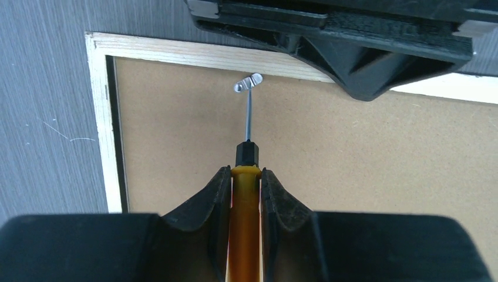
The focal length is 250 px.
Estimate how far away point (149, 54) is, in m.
0.177
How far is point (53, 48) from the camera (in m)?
0.212
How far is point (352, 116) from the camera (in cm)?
17.4
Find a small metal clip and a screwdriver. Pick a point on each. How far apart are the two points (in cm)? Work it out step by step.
Small metal clip: pixel (251, 80), depth ≈ 17.6 cm
Screwdriver: pixel (246, 171), depth ≈ 13.8 cm
Offset across the image ≈ 5.9 cm
Depth offset = 17.6 - 13.8 = 3.8 cm
Distance = sqrt(offset across the image^2 + depth offset^2) = sqrt(5.9^2 + 3.8^2) = 7.0 cm
